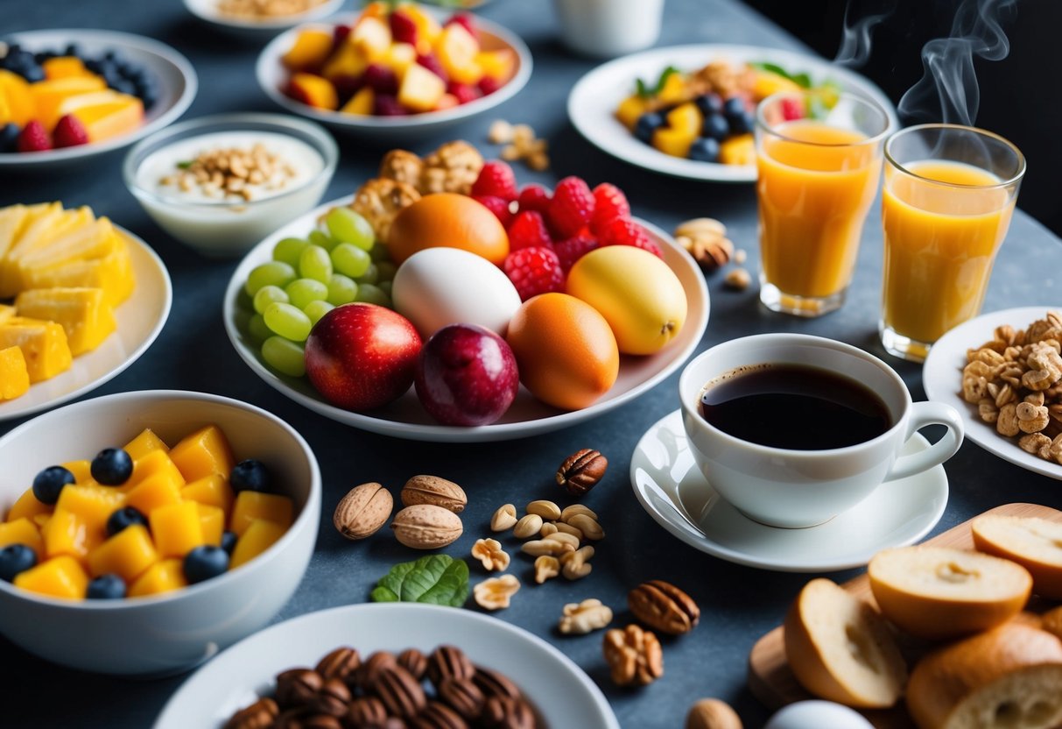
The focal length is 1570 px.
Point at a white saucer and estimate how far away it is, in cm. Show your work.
Position in the image: (776, 544)
Opposite edges: (635, 491), (928, 532)
Size in pixels = √((928 − 635)² + (532 − 491)²) = 296 px
Physical size ≈ 13.6 cm
Depth = focal length × physical size / size in pixels = 1570 × 13.6 / 296 = 72.1 cm
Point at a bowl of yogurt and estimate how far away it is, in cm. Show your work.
Position in the image: (230, 179)
Opposite edges: (130, 191), (337, 159)
Size in pixels = √((337 − 130)² + (191 − 159)²) = 209 px
Physical size ≈ 13.0 cm
Depth = focal length × physical size / size in pixels = 1570 × 13.0 / 209 = 97.7 cm
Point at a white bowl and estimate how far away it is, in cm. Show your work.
Position in the image: (405, 123)
Opposite edges: (265, 94), (527, 81)
Size in pixels = √((527 − 265)² + (94 − 81)²) = 262 px
Physical size ≈ 18.1 cm
Depth = focal length × physical size / size in pixels = 1570 × 18.1 / 262 = 108.5 cm
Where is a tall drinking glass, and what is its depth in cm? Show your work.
Position in the image: (942, 229)
Opposite edges: (912, 360), (966, 126)
Size in pixels = √((966 − 912)² + (360 − 126)²) = 240 px
Physical size ≈ 12.9 cm
Depth = focal length × physical size / size in pixels = 1570 × 12.9 / 240 = 84.4 cm
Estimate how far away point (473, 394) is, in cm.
74.5
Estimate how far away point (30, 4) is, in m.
1.321
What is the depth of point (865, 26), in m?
0.937
